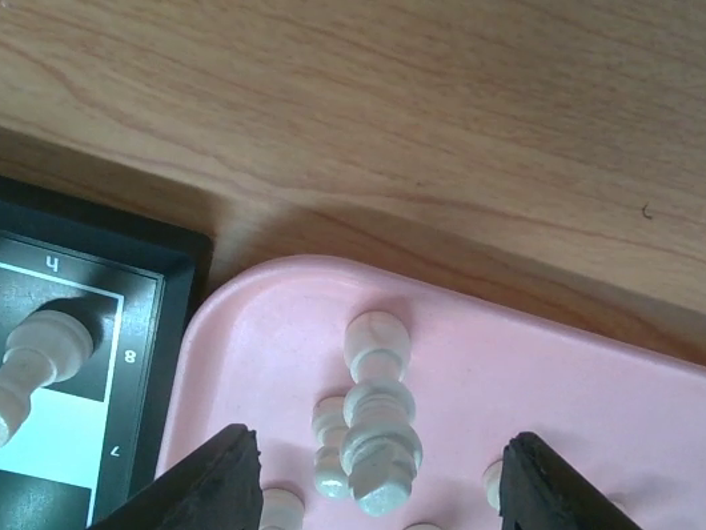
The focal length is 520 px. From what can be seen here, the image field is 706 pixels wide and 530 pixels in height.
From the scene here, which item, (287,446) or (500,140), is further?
(287,446)

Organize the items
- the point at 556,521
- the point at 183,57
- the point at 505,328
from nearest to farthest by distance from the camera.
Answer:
the point at 556,521
the point at 183,57
the point at 505,328

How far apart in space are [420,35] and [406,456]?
0.287 feet

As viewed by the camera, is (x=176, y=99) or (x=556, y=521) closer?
(x=556, y=521)

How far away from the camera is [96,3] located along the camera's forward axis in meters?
0.114

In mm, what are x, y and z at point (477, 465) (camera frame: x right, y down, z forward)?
(39, 62, 158)

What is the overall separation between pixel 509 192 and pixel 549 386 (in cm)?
5.9

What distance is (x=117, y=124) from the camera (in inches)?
4.89

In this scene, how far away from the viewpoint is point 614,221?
0.129 meters

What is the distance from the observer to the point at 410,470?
91mm

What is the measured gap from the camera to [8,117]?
124mm

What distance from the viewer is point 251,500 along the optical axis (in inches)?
3.46

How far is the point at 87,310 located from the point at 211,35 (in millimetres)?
69

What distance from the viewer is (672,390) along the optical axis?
5.70 inches

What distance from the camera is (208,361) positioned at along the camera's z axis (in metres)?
0.141

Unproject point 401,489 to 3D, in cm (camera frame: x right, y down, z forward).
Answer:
(0.8, 3.8, 8.8)

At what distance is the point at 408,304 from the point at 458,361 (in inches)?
0.93

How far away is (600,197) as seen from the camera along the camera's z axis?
12.6 cm

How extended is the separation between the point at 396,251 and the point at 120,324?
0.227ft

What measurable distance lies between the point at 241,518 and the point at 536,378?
93mm

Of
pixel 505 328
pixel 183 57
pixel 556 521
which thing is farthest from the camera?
pixel 505 328

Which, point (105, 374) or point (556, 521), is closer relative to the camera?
point (556, 521)

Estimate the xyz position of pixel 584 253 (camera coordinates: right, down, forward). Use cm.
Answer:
(6.0, -0.3, 13.2)
